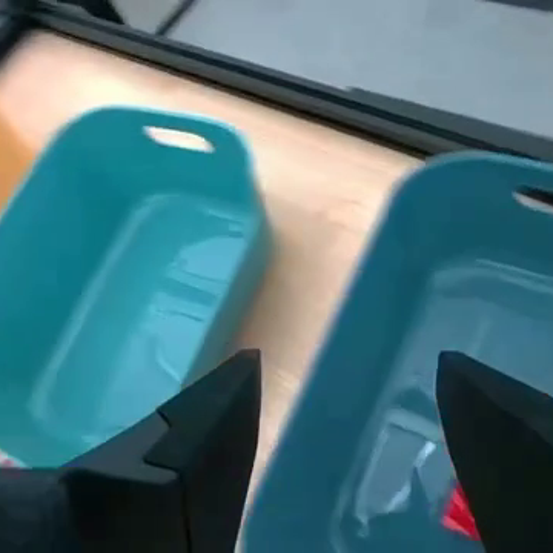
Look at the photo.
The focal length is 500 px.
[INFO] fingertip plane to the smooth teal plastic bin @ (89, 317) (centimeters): 21.2
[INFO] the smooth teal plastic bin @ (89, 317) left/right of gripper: left
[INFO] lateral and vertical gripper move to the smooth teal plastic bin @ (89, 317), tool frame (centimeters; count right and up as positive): (-15.6, -8.7)
